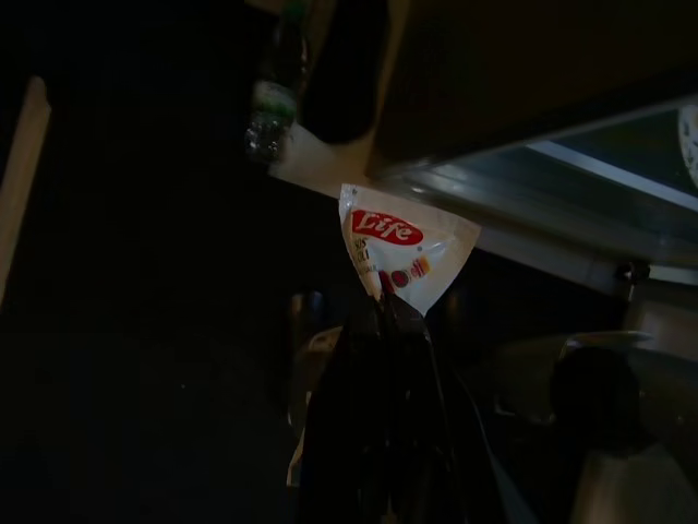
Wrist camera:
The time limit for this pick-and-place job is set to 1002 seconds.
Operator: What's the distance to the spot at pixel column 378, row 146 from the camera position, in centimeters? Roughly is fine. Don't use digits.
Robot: sixty centimetres
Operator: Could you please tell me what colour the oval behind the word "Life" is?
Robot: The oval is red.
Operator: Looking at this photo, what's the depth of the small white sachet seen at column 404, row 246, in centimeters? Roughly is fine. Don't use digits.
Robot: twelve centimetres
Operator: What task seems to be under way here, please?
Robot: The gripper seems to be picking up or moving a small packet.
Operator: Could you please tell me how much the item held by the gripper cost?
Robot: I'm afraid the photo can't show what it cost.
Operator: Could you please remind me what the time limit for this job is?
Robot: 1002 seconds.
